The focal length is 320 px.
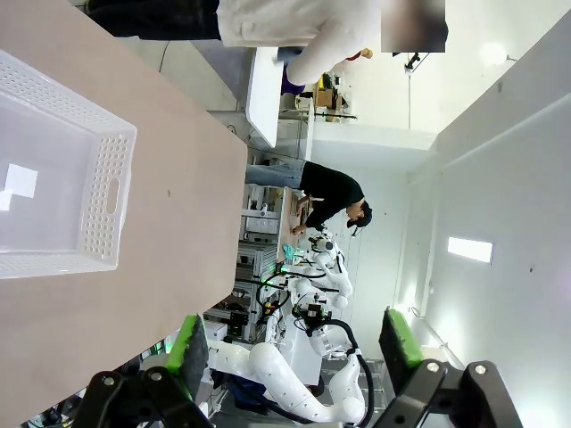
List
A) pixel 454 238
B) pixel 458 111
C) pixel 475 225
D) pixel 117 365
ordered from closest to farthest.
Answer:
pixel 117 365 < pixel 475 225 < pixel 454 238 < pixel 458 111

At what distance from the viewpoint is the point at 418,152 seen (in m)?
3.69

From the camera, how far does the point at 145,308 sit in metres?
0.62

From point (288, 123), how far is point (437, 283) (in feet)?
8.05

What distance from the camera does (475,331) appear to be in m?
2.15

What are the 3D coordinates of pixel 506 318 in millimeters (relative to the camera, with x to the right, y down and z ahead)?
(1498, 683, 1763)

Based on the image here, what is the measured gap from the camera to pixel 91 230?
1.393 ft

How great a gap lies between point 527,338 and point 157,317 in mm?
1978

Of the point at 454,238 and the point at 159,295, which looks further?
the point at 454,238

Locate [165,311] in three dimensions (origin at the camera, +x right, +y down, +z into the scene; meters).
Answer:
(-0.284, 0.221, 0.709)

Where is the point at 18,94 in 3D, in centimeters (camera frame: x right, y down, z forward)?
(-30.7, -14.2, 25.9)

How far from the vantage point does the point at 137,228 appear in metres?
0.58

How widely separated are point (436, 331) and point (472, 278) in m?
0.86

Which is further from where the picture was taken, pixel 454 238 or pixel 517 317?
pixel 454 238

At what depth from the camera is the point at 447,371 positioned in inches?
3.68

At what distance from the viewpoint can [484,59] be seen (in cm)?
281.8

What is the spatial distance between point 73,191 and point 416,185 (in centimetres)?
423.4

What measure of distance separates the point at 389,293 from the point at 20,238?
453.8 centimetres

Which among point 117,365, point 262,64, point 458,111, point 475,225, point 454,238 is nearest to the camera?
point 117,365

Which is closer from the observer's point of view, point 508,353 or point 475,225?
point 508,353

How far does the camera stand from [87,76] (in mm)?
382

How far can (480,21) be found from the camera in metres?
2.68

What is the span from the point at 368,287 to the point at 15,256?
4.47 m
